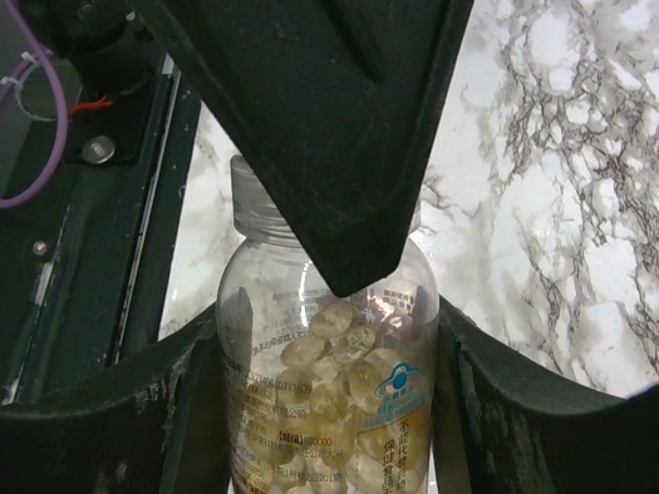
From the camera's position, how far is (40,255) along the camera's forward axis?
0.419m

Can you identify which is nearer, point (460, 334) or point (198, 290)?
point (460, 334)

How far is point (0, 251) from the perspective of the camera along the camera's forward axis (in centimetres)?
42.2

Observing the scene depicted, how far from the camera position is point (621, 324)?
0.364m

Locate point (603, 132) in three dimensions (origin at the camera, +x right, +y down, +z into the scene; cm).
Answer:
(25.3, -10.6, 43.9)

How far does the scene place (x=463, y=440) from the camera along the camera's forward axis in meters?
0.091

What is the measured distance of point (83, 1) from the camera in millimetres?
373

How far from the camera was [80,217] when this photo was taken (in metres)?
0.434

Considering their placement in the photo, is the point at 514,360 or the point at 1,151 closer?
the point at 514,360

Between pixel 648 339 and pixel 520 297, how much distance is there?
0.098 m

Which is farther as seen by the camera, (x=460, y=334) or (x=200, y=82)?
(x=460, y=334)

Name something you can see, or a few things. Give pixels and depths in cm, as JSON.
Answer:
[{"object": "bottle", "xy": [324, 435], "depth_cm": 9.6}]

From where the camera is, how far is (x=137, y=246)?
0.425 metres

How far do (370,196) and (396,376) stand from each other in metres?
0.037

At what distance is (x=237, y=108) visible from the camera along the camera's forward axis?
72 millimetres

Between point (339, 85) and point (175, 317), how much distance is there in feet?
1.148

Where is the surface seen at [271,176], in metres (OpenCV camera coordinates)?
(-0.009, -0.011, 0.077)

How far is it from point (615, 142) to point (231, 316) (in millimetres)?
449
